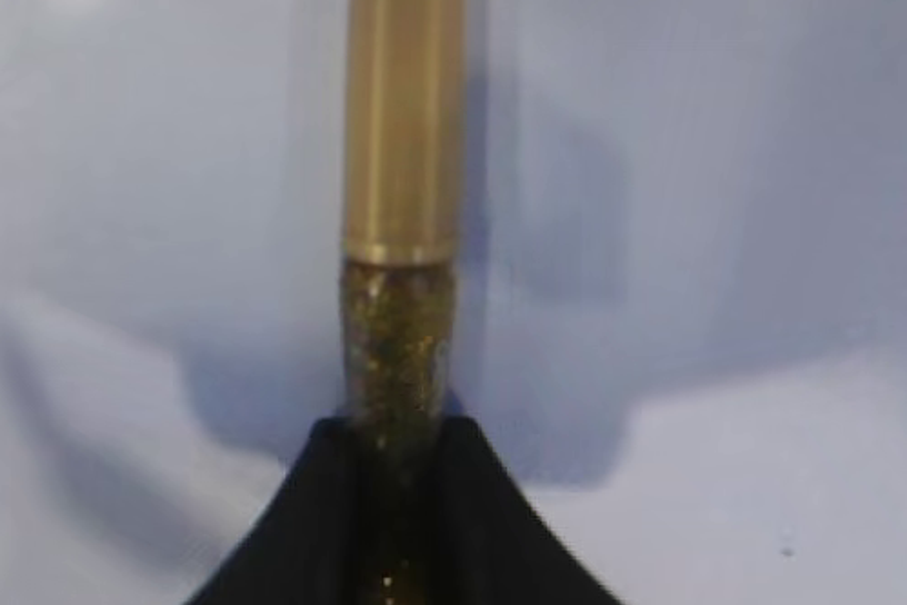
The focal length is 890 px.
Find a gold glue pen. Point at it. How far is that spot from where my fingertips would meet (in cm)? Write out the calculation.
Where the fingertips would meet: pixel (389, 444), depth ~ 12.1 cm
Gold glue pen: pixel (404, 93), depth ~ 9.5 cm
Forward = object depth - fingertip depth = 9.5 - 12.1 = -2.6 cm
Right of the fingertips ~ 0.2 cm
Down from the fingertips ~ -4.3 cm
Total distance = sqrt(forward**2 + right**2 + down**2) = sqrt((-2.6)**2 + 0.2**2 + (-4.3)**2) = 5.0 cm
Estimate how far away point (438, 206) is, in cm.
9.9
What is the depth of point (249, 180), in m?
0.111
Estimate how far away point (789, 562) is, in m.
0.119
